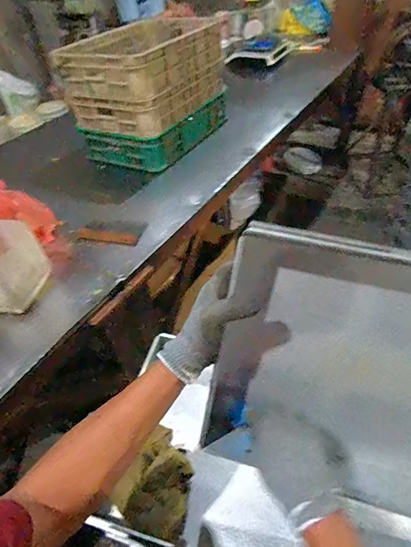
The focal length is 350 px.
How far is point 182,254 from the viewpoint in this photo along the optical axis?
109.2cm

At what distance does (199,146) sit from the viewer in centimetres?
148.5

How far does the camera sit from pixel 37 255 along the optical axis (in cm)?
89.6

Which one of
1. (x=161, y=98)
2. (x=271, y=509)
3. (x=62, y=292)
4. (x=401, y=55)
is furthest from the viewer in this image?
(x=401, y=55)

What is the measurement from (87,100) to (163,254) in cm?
70.5

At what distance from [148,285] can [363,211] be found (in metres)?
1.998

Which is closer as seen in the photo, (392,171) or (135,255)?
(135,255)

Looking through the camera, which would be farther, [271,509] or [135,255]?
[135,255]

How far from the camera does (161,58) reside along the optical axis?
116.0 centimetres

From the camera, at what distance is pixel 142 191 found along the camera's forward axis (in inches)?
51.69

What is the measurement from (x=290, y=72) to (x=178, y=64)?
1257 mm

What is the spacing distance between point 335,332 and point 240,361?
0.463 ft

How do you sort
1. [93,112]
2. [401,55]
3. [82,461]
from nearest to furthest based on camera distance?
[82,461] → [93,112] → [401,55]

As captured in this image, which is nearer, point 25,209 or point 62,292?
point 62,292

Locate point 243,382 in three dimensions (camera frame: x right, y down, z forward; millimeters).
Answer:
(57, 163, 514)

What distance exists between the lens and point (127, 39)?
1.654m

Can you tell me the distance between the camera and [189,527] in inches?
22.40

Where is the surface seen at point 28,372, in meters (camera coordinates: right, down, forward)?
(-0.404, 0.228, 0.790)

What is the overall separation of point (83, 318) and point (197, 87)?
1.020m

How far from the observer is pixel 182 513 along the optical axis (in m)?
0.560

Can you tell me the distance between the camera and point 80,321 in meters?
0.877

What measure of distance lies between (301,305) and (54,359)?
61.9 centimetres

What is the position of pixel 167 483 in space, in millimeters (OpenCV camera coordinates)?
(-65, 363, 595)
